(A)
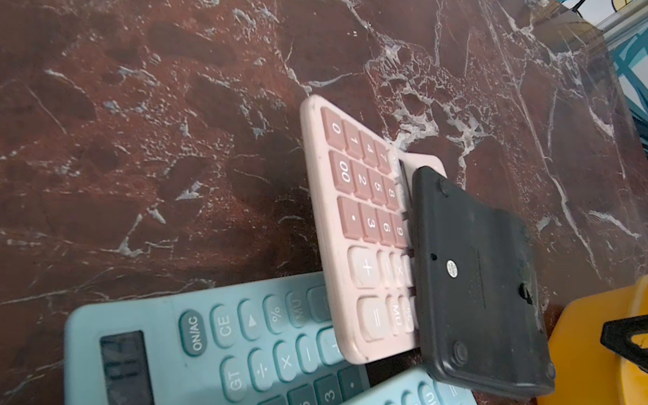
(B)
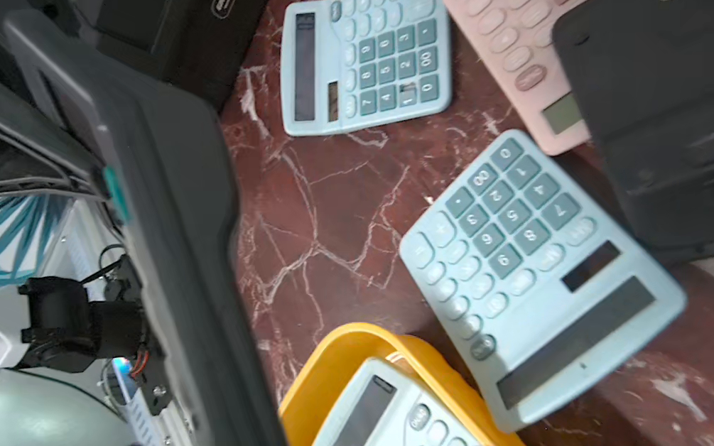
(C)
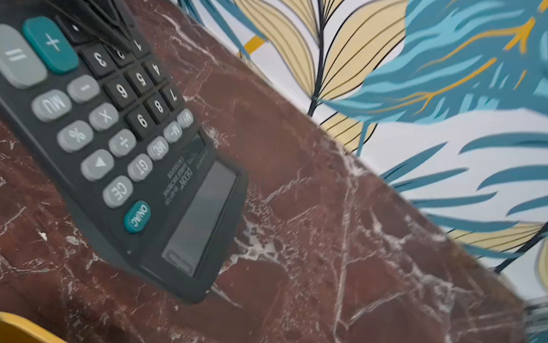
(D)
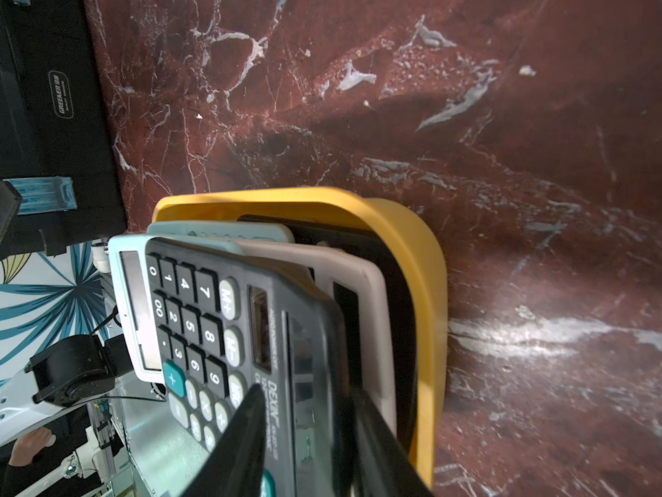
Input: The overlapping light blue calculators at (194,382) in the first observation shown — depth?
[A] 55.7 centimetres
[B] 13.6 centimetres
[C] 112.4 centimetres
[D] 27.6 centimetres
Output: [B] 13.6 centimetres
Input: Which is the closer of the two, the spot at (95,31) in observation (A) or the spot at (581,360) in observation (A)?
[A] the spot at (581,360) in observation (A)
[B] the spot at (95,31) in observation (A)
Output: [B] the spot at (95,31) in observation (A)
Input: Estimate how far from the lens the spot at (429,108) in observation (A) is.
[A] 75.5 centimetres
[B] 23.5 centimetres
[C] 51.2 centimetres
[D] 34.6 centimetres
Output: [D] 34.6 centimetres
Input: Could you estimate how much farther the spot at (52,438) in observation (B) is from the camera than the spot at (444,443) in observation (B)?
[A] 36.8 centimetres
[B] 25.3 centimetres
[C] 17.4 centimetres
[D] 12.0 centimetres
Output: [A] 36.8 centimetres
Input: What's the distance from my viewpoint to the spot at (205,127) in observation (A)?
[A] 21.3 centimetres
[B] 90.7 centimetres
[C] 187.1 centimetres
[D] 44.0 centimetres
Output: [A] 21.3 centimetres
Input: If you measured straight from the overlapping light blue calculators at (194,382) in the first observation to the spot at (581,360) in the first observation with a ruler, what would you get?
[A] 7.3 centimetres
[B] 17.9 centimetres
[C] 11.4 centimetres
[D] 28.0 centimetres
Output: [D] 28.0 centimetres
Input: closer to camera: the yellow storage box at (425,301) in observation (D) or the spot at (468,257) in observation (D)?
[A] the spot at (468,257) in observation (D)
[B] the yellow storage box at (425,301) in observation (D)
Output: [B] the yellow storage box at (425,301) in observation (D)
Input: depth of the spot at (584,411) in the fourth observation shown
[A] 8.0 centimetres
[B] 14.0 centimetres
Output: [B] 14.0 centimetres
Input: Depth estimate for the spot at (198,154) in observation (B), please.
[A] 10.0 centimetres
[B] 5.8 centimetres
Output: [A] 10.0 centimetres
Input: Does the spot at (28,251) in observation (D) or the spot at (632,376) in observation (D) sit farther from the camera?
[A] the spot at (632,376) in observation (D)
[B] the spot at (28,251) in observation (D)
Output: [B] the spot at (28,251) in observation (D)
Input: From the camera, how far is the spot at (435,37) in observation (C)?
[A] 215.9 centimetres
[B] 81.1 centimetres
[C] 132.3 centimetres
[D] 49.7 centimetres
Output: [D] 49.7 centimetres
